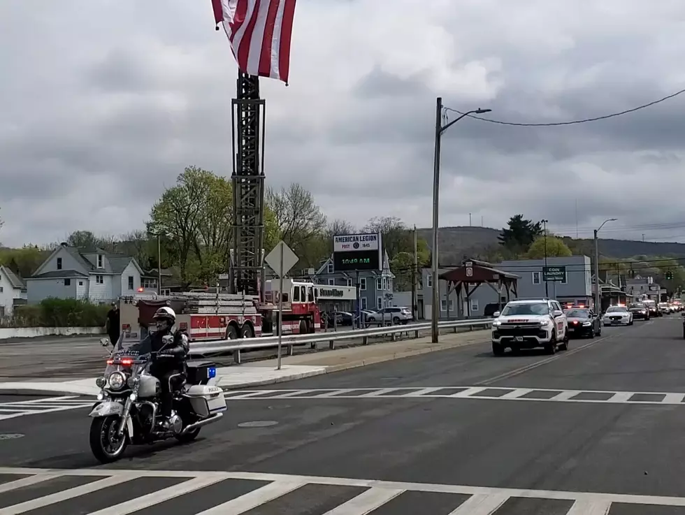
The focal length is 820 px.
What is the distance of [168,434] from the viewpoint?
1007 centimetres

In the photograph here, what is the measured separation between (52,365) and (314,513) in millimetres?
22751

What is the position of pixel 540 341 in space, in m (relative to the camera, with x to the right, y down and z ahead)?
(6.62, 2.80, 27.28)

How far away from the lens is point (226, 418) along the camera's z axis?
13.2 m

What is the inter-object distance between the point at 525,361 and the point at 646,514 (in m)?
18.1

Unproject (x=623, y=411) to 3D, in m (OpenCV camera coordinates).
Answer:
(4.55, 2.50, 13.20)

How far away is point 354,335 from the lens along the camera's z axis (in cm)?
3238

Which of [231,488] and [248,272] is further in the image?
[248,272]

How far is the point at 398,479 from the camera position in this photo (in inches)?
327

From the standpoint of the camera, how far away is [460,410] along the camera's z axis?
13.5 m

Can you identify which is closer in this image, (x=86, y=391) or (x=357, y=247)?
(x=86, y=391)

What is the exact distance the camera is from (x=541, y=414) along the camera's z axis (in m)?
12.9

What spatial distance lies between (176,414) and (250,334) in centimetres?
2184

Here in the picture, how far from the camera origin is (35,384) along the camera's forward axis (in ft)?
63.5

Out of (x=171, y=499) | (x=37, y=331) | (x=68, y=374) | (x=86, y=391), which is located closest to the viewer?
(x=171, y=499)

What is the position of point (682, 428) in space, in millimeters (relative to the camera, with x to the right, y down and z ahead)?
(4770, 2392, 11453)

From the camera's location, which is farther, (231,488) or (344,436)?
(344,436)

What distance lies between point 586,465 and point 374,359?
1746cm

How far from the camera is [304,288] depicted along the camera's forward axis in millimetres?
39625

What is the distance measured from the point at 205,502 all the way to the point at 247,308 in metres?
24.6

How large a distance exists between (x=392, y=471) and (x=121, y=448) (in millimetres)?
3259

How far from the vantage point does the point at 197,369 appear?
426 inches

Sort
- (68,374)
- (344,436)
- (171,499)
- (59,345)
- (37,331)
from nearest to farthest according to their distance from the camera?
(171,499) → (344,436) → (68,374) → (59,345) → (37,331)
